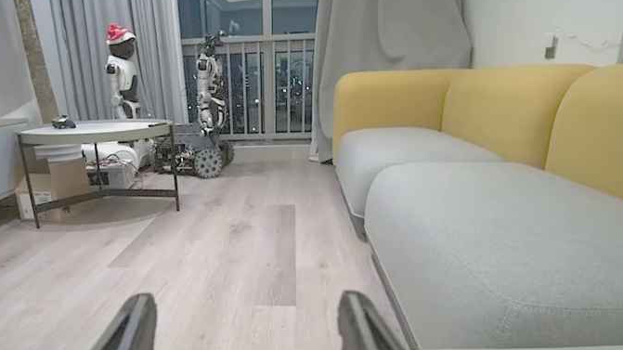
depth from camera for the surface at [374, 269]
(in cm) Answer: 164.4 cm
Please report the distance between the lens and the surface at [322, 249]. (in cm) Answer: 182.7 cm
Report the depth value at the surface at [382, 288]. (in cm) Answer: 151.1 cm
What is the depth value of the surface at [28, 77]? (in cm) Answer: 283.6 cm
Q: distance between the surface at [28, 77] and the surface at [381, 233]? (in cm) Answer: 257.4 cm
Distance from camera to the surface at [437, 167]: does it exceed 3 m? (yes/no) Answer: No
